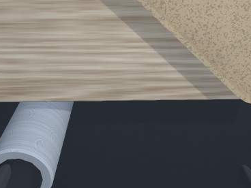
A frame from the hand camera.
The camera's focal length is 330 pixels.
Is the spot at pixel [24, 93] less than 40 in out from the lens? (Y/N) Answer: Y
Does the spot at pixel [100, 85] lie beyond 20 in of the camera? (Y/N) Answer: N
Based on this photo, what's the distance between the spot at pixel [172, 171] and the spot at pixel [100, 85]? Answer: 41.1 in
What's the z-distance of the spot at pixel [121, 94] from the camera? Answer: 16.1 in
how far is the spot at pixel [121, 94] from the spot at pixel [24, 93] in real life Answer: 4.6 in
